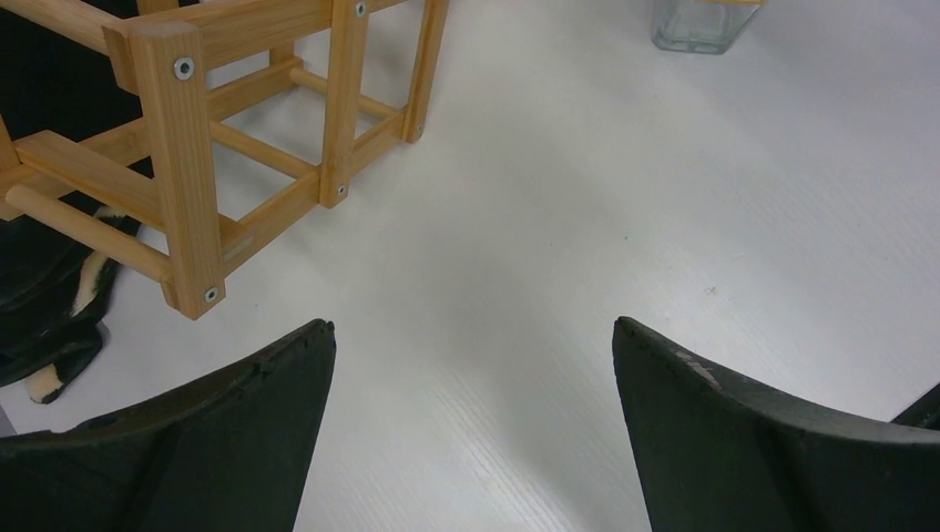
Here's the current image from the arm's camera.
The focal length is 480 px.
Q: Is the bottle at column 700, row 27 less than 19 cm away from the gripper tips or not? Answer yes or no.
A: No.
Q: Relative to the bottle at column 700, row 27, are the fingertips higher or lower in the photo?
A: Lower.
